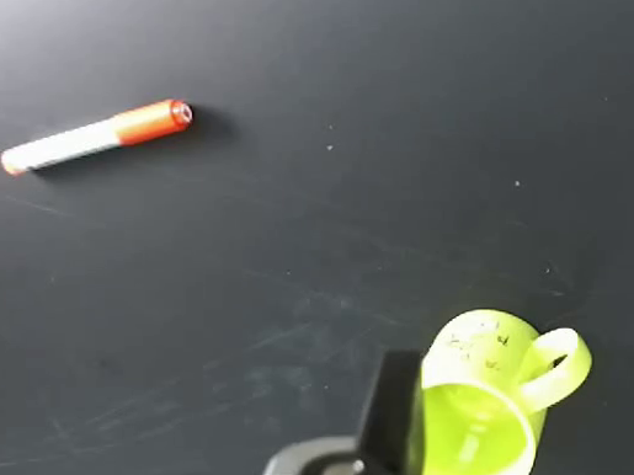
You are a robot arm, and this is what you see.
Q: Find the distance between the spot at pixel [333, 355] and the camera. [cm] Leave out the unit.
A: 63.6
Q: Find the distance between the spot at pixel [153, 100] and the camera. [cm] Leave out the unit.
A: 61.8
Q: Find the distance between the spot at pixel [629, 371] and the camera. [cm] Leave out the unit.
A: 55.7
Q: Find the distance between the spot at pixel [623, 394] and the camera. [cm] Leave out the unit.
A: 56.5
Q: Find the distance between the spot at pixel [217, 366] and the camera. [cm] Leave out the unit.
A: 67.6
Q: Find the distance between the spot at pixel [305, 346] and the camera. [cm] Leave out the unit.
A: 64.2
